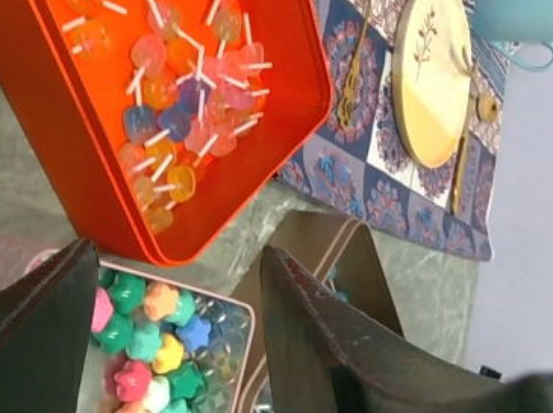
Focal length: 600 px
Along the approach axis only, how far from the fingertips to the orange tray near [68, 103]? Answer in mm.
102mm
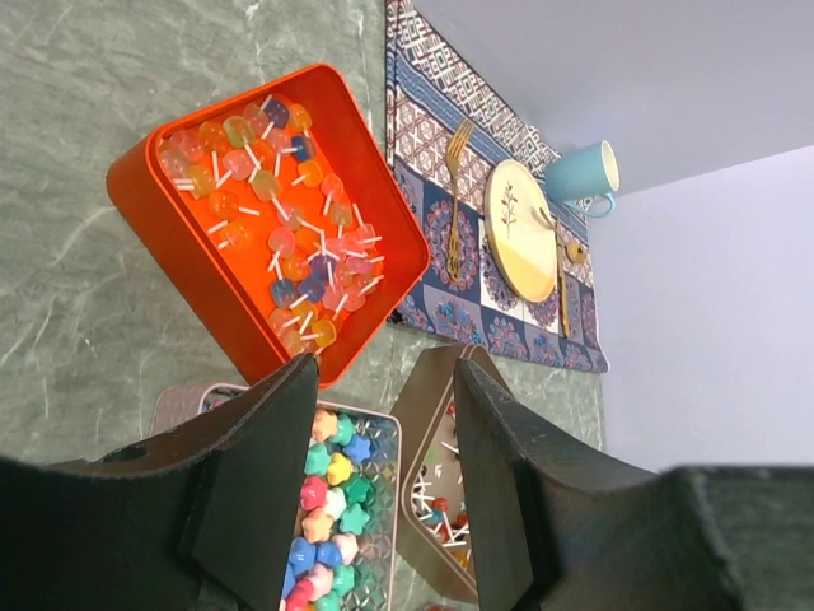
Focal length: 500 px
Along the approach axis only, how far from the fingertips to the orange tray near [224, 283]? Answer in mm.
110mm
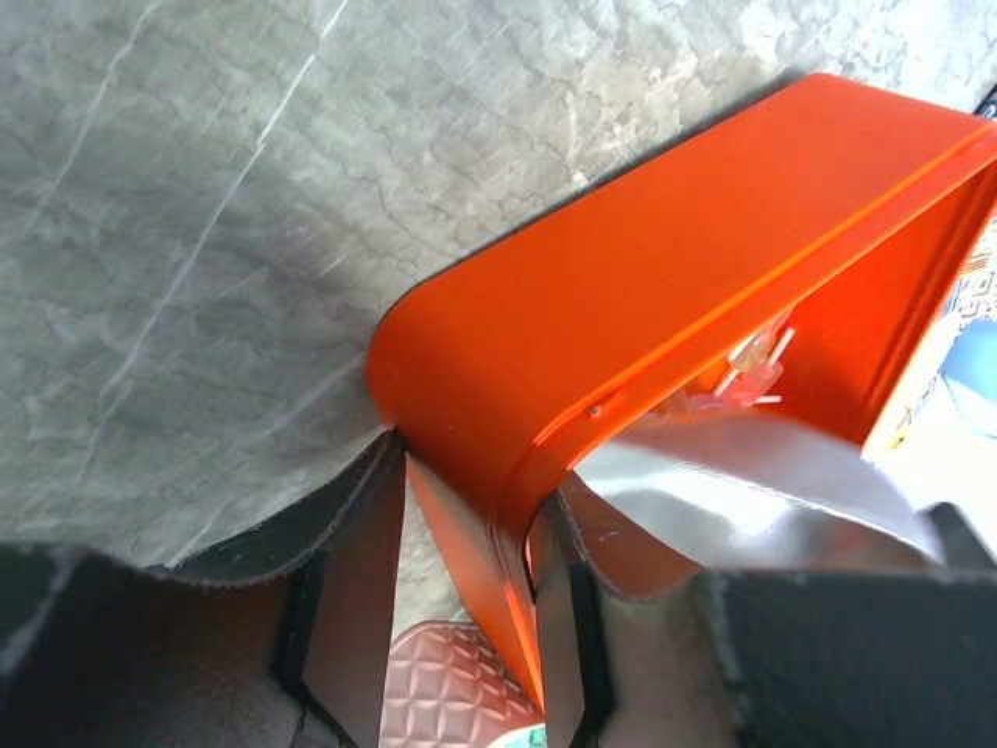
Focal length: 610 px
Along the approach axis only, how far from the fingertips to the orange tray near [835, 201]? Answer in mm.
48mm
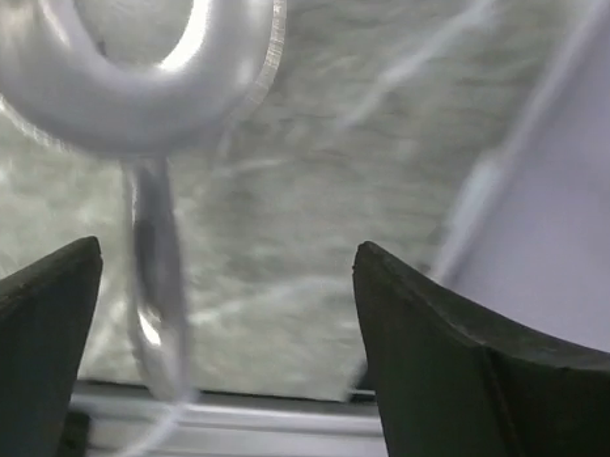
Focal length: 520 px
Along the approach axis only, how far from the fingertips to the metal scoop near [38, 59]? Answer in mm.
61mm
